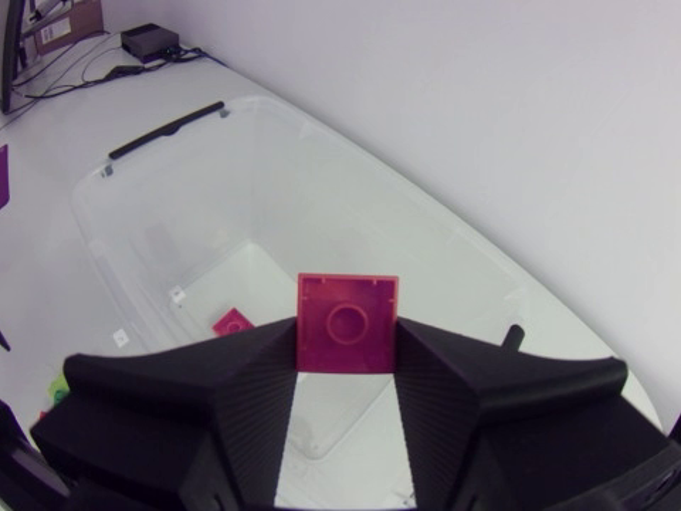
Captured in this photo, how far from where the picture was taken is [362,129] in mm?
524

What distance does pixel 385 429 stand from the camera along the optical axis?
0.285 metres

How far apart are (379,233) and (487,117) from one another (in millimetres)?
268

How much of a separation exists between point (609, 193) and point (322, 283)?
16.36 inches

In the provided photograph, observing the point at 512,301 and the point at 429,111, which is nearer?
the point at 512,301

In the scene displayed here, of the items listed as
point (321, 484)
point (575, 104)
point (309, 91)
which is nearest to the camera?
point (321, 484)

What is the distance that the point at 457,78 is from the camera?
14.50 inches

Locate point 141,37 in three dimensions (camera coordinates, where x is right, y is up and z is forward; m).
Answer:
(-0.560, 0.590, 0.611)

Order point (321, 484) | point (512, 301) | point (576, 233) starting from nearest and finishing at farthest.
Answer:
point (512, 301), point (321, 484), point (576, 233)

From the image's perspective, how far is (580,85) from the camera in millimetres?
263

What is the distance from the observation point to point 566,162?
33.0 cm

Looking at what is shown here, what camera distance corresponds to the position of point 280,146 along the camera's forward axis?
0.268 m

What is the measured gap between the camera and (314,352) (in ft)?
0.336

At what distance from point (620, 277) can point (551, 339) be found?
147 mm

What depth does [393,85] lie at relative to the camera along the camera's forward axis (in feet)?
1.437

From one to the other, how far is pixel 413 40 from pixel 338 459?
517 millimetres

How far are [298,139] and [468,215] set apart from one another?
33.1cm

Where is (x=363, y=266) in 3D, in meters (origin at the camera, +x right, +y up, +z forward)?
(0.020, -0.009, 0.279)

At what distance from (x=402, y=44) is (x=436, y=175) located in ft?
0.690

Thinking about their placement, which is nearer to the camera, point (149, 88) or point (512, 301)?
point (512, 301)

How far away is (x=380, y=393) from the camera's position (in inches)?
12.09

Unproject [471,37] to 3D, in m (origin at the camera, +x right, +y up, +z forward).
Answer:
(0.167, 0.278, 0.319)

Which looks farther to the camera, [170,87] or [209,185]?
[170,87]
